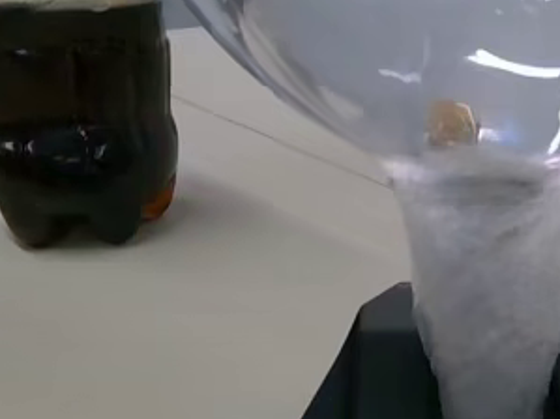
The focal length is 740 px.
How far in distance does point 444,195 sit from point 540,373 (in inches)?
0.75

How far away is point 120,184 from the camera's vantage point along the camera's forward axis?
26.2 cm

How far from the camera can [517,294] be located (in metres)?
0.063

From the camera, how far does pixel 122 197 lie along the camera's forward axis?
26.3 centimetres

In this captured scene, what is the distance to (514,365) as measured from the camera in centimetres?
6.3

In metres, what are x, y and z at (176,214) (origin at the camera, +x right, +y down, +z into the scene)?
(-0.039, 0.002, 0.295)

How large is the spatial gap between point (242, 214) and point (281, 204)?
0.019 metres

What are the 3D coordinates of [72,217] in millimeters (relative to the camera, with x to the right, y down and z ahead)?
(-71, 3, 266)

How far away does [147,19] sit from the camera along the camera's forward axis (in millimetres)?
257

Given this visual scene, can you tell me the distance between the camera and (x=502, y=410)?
0.208 feet

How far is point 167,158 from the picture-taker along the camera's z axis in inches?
10.93

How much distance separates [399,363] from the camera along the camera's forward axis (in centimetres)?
6.7

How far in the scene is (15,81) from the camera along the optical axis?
0.247m

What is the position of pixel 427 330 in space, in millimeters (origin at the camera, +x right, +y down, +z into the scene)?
(14, 11, 66)
